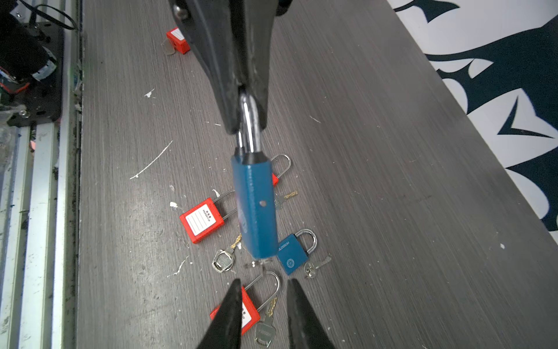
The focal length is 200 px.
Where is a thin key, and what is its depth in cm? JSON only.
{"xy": [285, 198], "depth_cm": 29.9}
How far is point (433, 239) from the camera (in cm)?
30.6
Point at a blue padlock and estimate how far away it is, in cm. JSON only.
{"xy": [291, 253], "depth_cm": 25.9}
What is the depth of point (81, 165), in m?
0.28
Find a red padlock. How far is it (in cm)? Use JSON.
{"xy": [202, 220], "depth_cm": 25.5}
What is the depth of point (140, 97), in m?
0.33
